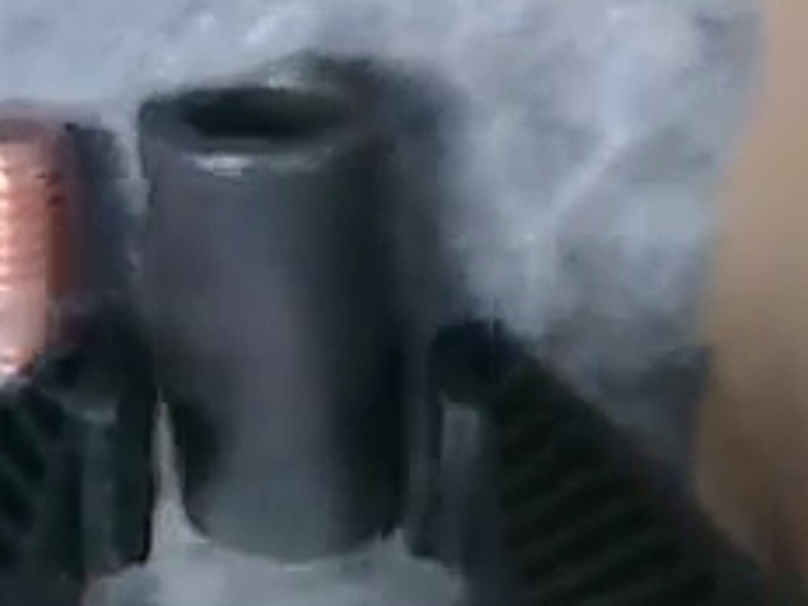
- Which way must the camera pan, right or left, for the short dark metal tube sleeve at pixel (x=274, y=306) to leave the frame without ever passing the middle?
- right
- If the camera pans steadily, which direction, right or left, keeps the short dark metal tube sleeve at pixel (x=274, y=306) in view the longest?
- left
